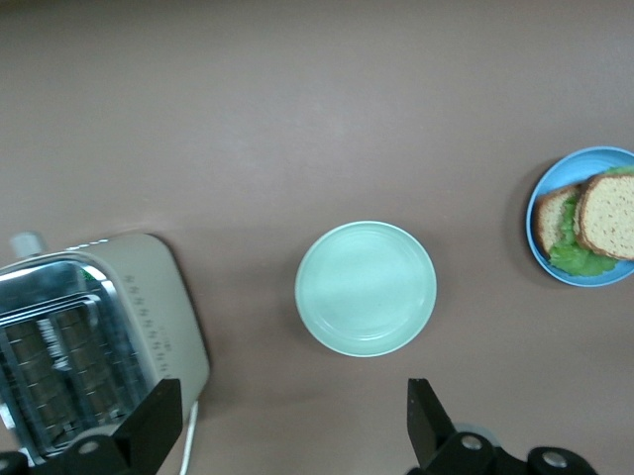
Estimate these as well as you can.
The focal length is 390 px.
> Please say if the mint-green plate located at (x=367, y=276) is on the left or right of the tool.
Right
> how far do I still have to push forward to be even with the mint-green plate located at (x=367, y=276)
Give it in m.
About 0.392 meters
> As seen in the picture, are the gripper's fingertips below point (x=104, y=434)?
No
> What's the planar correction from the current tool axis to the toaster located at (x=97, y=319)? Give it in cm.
Left: 21.1 centimeters, down: 3.3 centimeters
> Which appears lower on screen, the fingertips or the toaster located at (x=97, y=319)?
The fingertips
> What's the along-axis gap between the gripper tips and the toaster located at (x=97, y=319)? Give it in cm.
About 21.2 centimeters
